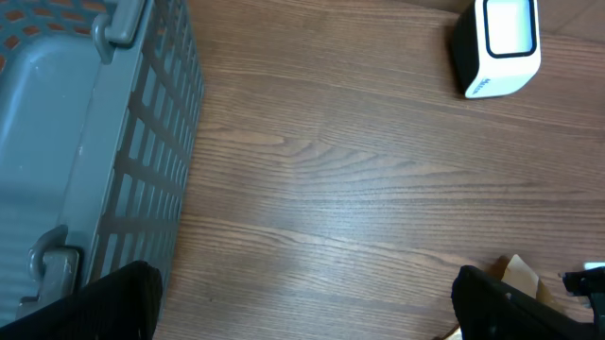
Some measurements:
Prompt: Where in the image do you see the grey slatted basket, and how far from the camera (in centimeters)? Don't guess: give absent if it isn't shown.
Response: (142,142), 20.2 centimeters

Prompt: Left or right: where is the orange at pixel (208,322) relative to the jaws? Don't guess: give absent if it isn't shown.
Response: absent

